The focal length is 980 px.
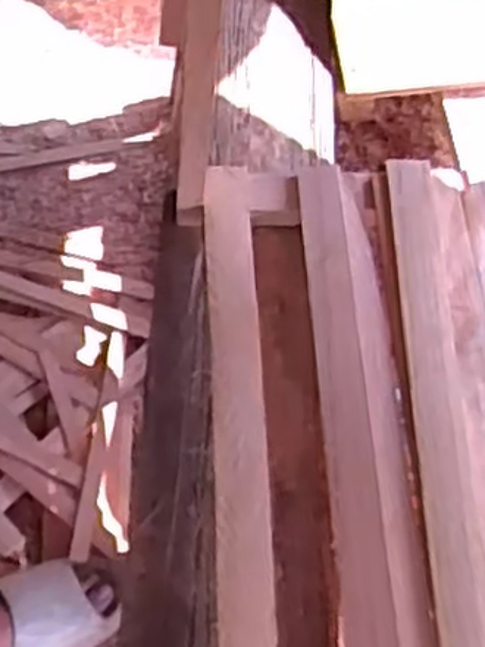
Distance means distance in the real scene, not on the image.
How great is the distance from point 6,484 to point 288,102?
2.344 ft

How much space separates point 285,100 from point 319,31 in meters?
0.09

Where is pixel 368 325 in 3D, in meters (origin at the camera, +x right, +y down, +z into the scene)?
(0.098, 0.001, 0.771)

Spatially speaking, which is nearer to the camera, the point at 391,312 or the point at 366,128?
the point at 391,312

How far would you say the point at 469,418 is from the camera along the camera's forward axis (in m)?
0.74

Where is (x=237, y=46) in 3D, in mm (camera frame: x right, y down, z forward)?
(-5, -269, 931)

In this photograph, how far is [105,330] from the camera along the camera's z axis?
4.858 feet

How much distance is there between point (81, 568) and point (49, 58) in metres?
0.95

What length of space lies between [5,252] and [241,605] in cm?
101.3

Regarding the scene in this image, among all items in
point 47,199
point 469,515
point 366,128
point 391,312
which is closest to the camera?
point 469,515

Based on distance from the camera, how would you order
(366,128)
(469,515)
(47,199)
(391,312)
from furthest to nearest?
(47,199) > (366,128) > (391,312) > (469,515)

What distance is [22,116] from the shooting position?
1676mm

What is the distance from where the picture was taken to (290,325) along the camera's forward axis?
0.79m

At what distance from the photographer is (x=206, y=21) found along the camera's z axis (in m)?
0.62

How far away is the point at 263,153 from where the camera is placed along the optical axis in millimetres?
878

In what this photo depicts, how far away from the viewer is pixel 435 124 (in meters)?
1.21

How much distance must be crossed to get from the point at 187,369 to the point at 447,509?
0.22 meters

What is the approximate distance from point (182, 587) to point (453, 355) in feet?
0.88

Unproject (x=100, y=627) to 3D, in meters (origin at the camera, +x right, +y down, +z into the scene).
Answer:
(-0.178, 0.378, 1.257)

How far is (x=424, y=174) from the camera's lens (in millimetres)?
842

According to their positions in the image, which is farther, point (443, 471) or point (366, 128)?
point (366, 128)

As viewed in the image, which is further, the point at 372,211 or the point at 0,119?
the point at 0,119

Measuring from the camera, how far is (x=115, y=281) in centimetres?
152.4
